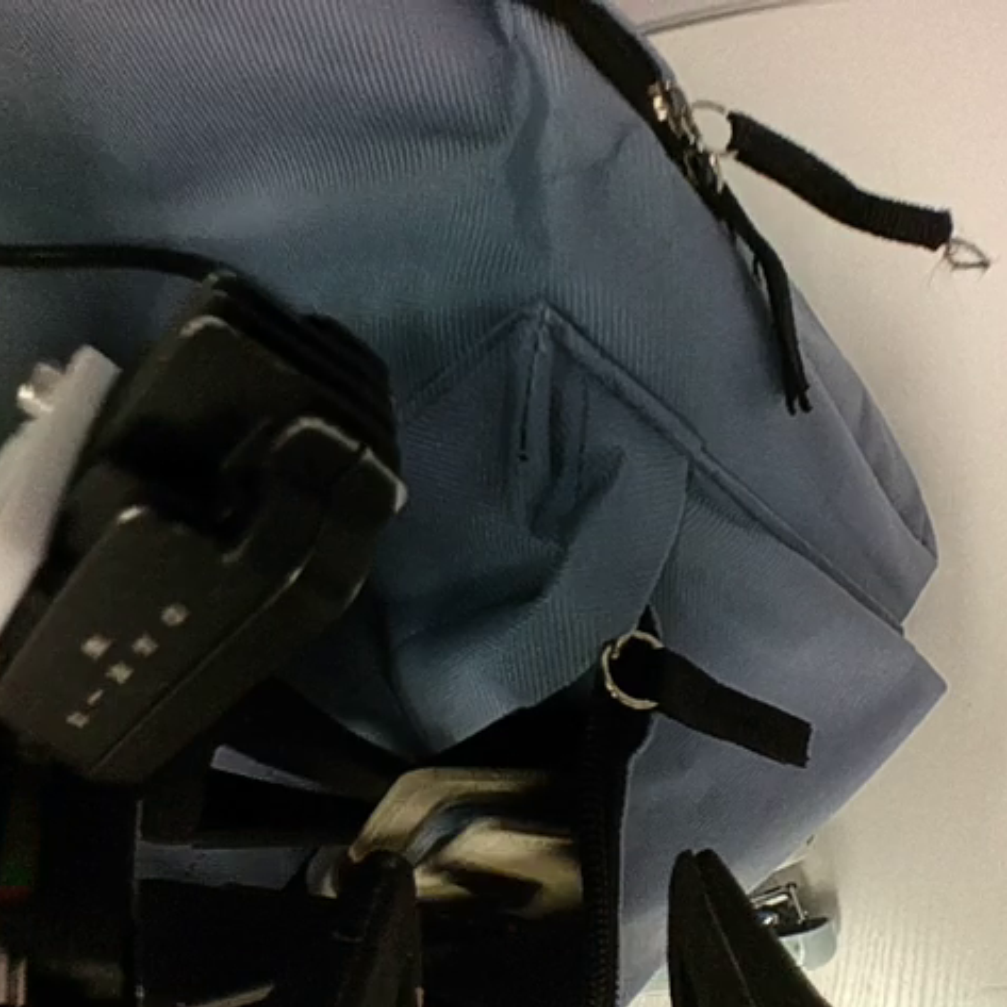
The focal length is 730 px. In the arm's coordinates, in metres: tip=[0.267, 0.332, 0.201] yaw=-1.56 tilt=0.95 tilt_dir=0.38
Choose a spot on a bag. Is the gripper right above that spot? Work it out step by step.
Bag: at (446, 175)
Spot straight below the gripper: (738, 840)
Gap right in the picture ≈ -0.004 m
Gap up in the picture ≈ 0.101 m
Picture right, in the arm's axes = (cos(yaw), sin(yaw)) = (cos(-1.56), sin(-1.56)) = (0.011, -1.000)
Picture up, in the arm's axes = (-sin(yaw), cos(yaw)) = (1.000, 0.011)
Move = gap right * picture right + gap up * picture up = -0.004 * (0.011, -1.000) + 0.101 * (1.000, 0.011) = (0.101, 0.005) m
New position = tip + move = (0.267, 0.332) + (0.101, 0.005) = (0.368, 0.337) m
Length of the move = sqrt(0.101^2 + 0.005^2) = 0.101 m
Lined up (within 0.02 m)? 0.101 >= 0.02, so no
